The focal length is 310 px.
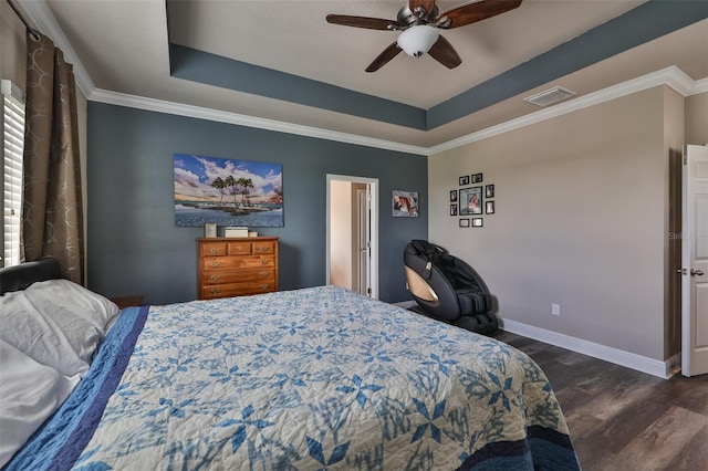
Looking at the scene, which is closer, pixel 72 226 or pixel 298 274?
pixel 72 226

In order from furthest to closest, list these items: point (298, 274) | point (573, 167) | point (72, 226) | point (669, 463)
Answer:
point (298, 274) → point (573, 167) → point (72, 226) → point (669, 463)

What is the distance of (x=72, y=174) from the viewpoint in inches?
85.7

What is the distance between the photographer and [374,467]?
2.88 feet

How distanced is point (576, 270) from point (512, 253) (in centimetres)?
73

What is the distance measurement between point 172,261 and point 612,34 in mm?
4420

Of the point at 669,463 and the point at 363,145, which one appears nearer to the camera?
the point at 669,463

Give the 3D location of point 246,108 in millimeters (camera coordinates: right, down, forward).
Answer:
(-1182, -1388, 3355)

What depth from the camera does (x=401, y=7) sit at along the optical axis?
2.25m

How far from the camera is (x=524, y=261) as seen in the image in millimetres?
3713

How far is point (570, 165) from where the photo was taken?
10.7 feet

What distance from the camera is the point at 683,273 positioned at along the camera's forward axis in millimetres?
2639

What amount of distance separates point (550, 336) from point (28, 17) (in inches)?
200

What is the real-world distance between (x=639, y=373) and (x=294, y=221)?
12.4ft

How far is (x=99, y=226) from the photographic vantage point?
9.73 feet

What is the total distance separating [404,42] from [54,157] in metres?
2.52

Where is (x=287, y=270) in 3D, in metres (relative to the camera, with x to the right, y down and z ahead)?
(-0.85, 0.44, 3.88)

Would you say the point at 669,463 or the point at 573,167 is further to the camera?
the point at 573,167

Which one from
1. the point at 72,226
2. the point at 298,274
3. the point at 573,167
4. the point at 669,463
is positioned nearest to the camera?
the point at 669,463

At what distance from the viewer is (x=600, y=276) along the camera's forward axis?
9.99 ft

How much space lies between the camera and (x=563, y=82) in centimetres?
279

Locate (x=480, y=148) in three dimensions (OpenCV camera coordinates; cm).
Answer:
(174, -119, 421)

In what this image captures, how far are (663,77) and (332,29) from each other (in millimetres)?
2798
